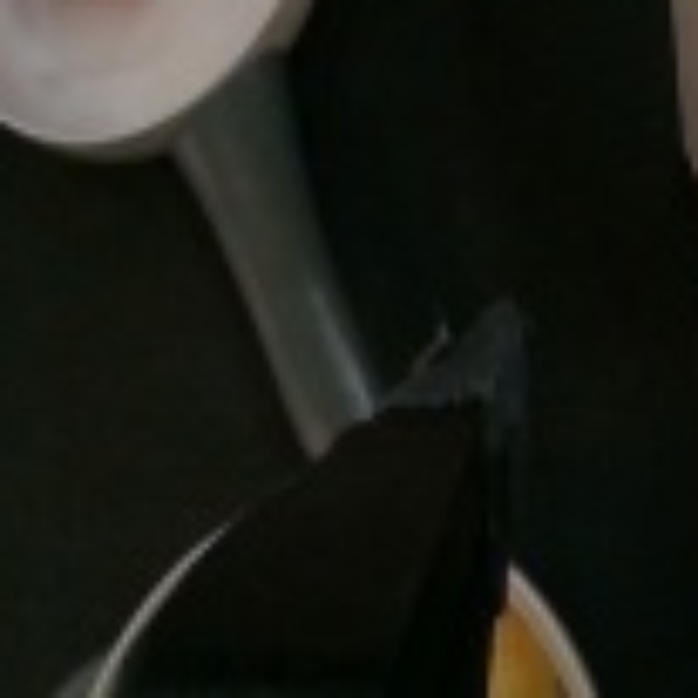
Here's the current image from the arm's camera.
Query: is pixel (321,23) nearer to camera compared to pixel (315,531)
Return a boolean.
Result: false
Query: What is the Euclidean distance between pixel (315,531) and pixel (579,50)?
Result: ~21.1 cm
Query: Now find how far pixel (247,491) is from pixel (613,443).
Result: About 9.5 cm apart.
Query: Camera-to-pixel (579,50) range?
Result: That's 28.0 cm.
Query: Pixel (247,491) is less than 10 cm from camera, true? Return a boolean.
Result: false
Query: I'd like the distance from the camera to pixel (613,443).
Result: Pixel (613,443) sits about 26.0 cm away.
Query: What distance is there between pixel (321,23) and pixel (579,213)?
Result: Approximately 8.7 cm.
